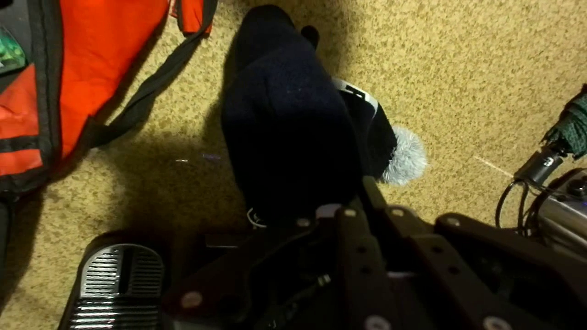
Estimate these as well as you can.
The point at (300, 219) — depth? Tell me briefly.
Around 122 millimeters.
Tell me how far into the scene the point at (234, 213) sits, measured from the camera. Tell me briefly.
Around 457 millimeters.
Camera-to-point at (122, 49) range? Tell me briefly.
It's roughly 276 millimeters from the lens.
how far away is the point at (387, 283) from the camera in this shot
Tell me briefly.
Estimated at 83 millimeters.
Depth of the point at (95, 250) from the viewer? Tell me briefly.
About 365 millimeters.
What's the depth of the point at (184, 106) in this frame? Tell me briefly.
The depth is 382 millimeters.
